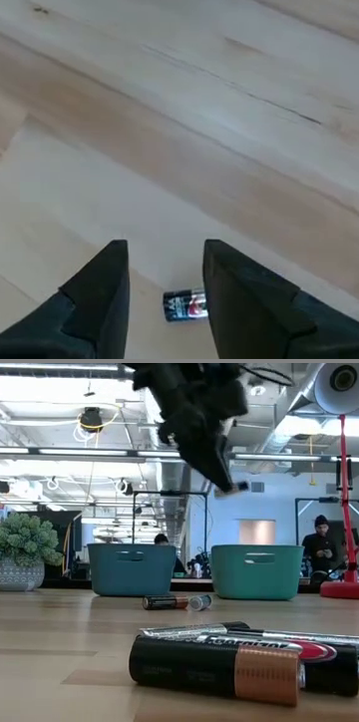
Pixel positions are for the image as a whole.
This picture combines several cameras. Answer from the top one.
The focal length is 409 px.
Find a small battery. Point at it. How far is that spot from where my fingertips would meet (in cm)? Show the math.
Where the fingertips would meet: pixel (163, 261), depth ≈ 10.9 cm
Small battery: pixel (184, 304), depth ≈ 19.1 cm
Forward = object depth − fingertip depth = 19.1 − 10.9 = 8.2 cm
Right of the fingertips ≈ 1.8 cm
Down from the fingertips ≈ 3.4 cm
Total distance = √(forward² + right² + down²) = √(8.2² + 1.8² + 3.4²) = 9.1 cm
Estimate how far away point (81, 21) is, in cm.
24.0
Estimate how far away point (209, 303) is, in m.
0.10
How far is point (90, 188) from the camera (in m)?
0.22
